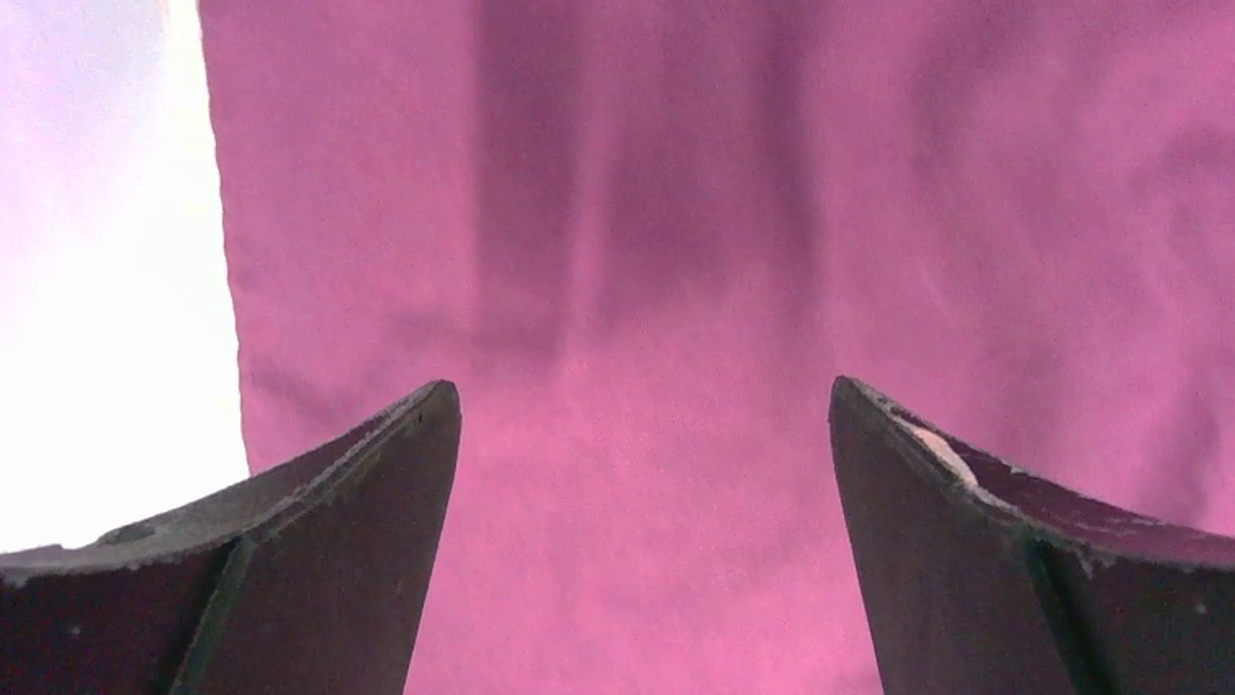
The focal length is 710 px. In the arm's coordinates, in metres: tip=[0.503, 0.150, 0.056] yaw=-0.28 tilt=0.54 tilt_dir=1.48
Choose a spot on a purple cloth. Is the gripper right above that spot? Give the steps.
Purple cloth: at (666, 164)
Spot straight below the gripper: (659, 329)
Offset right in the picture ≈ 0.002 m
Offset up in the picture ≈ 0.042 m
Picture right, in the arm's axes = (cos(yaw), sin(yaw)) = (cos(-0.28), sin(-0.28)) = (0.961, -0.276)
Picture up, in the arm's axes = (-sin(yaw), cos(yaw)) = (0.276, 0.961)
Move = offset right × picture right + offset up × picture up = 0.002 × (0.961, -0.276) + 0.042 × (0.276, 0.961) = (0.014, 0.040) m
Goal = tip + move = (0.503, 0.150) + (0.014, 0.040) = (0.517, 0.190) m
Length of the move = √(0.014² + 0.040²) = 0.042 m
Lined up (within 0.02 m)? 0.042 ≥ 0.02, so no
